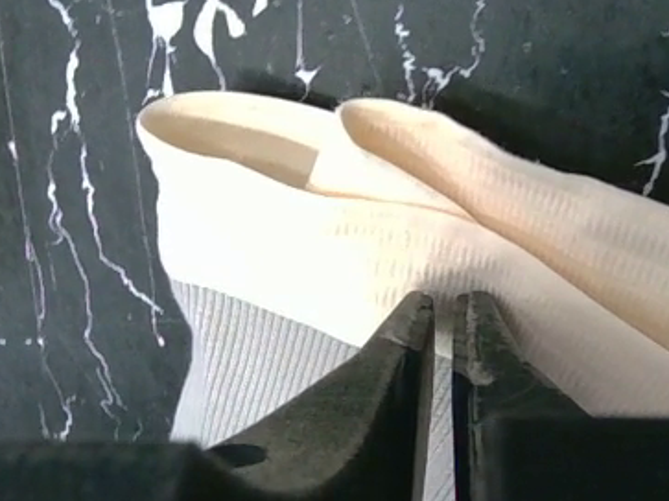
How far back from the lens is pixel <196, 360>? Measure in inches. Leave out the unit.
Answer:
8.3
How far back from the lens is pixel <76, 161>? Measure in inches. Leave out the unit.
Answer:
7.9
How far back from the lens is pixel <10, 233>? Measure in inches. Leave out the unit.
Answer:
9.0
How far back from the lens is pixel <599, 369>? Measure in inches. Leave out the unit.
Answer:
5.8
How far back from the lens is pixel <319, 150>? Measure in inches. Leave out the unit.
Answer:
6.2
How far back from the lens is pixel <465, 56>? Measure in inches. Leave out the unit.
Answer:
5.3
